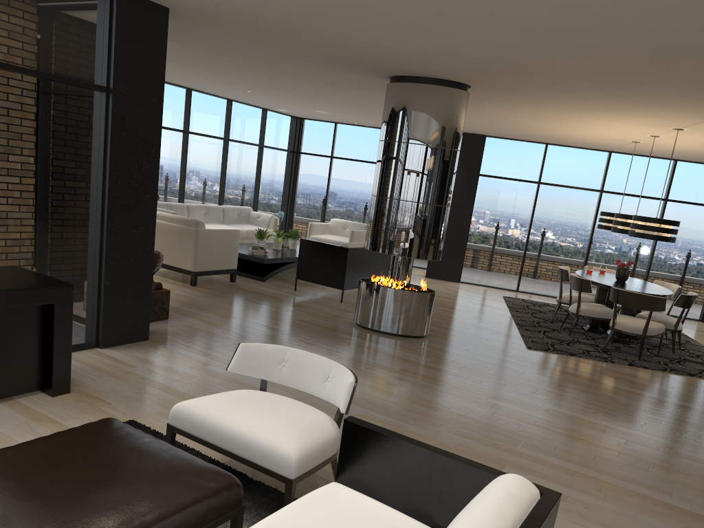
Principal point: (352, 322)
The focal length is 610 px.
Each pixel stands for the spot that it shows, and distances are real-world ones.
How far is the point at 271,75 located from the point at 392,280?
9.98ft

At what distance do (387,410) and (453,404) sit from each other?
2.08ft

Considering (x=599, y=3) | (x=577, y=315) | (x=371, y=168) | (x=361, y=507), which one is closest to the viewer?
(x=361, y=507)

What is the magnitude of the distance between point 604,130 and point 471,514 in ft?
26.2

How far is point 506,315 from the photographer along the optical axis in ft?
29.5

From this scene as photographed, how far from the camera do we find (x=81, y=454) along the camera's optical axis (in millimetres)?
2302

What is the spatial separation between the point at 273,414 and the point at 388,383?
7.47 feet

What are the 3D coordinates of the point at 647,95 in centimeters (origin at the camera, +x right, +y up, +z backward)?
(270, 207, -554)

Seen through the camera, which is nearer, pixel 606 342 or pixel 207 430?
pixel 207 430

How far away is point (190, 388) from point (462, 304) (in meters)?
5.73

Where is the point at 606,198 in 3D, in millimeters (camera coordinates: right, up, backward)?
(4582, 2227, -10917)

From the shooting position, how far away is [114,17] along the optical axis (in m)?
4.43

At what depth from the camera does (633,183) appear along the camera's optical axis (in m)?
10.8

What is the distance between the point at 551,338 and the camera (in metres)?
7.73

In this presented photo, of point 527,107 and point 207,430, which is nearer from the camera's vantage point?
point 207,430

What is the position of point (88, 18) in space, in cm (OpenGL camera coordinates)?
(-189, 218, -436)

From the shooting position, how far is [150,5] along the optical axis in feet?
15.2

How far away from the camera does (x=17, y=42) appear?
3994 mm

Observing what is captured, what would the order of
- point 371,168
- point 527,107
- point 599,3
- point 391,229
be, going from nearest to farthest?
point 599,3, point 391,229, point 527,107, point 371,168

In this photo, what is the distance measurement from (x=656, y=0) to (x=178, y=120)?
27.9 ft

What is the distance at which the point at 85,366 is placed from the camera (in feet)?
15.0

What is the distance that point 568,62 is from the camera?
15.6 feet
